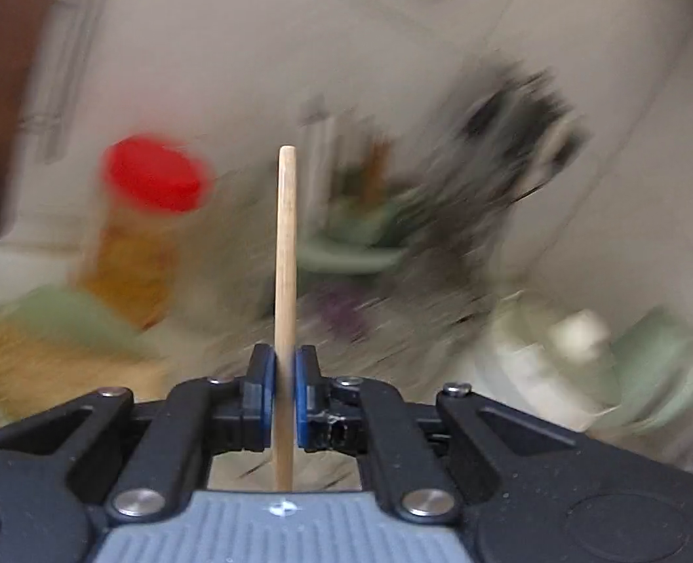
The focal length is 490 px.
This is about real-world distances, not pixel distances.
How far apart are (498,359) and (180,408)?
0.430 meters

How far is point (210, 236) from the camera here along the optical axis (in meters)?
0.447

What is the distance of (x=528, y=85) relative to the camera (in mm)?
544

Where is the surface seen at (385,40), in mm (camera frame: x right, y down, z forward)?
(47, -253, 477)

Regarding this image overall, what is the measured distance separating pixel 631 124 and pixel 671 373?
571mm

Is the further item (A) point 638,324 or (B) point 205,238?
(A) point 638,324

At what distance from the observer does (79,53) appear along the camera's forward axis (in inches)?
11.57

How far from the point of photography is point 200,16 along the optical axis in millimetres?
358

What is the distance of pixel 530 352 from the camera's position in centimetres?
44.2

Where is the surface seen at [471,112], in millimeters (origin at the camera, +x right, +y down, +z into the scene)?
(153, -197, 548)

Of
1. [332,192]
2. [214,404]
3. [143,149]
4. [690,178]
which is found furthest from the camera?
[690,178]

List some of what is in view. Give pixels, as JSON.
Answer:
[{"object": "pale wooden chopstick", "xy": [286, 257]}]

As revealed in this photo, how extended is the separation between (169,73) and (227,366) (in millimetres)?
285

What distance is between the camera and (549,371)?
43.4 cm

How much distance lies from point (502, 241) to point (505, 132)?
1.374 feet

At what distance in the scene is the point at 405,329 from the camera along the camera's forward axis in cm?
45.9

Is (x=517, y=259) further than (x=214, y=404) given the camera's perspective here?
Yes

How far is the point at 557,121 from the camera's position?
520 millimetres
